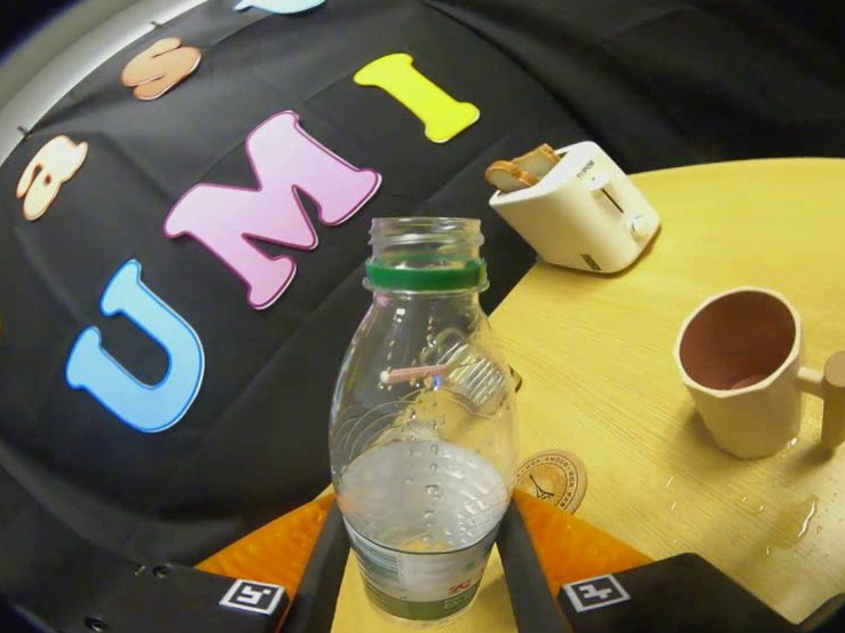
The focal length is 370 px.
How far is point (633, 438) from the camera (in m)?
0.28
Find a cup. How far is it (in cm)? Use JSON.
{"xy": [736, 349], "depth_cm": 18.7}
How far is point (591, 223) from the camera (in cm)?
39.1
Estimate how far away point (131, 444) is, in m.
0.57
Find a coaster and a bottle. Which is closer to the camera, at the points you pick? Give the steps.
Coaster: at (553, 473), depth ≈ 30.9 cm
Bottle: at (421, 424), depth ≈ 9.2 cm
Depths: 9.2 < 30.9
Answer: bottle
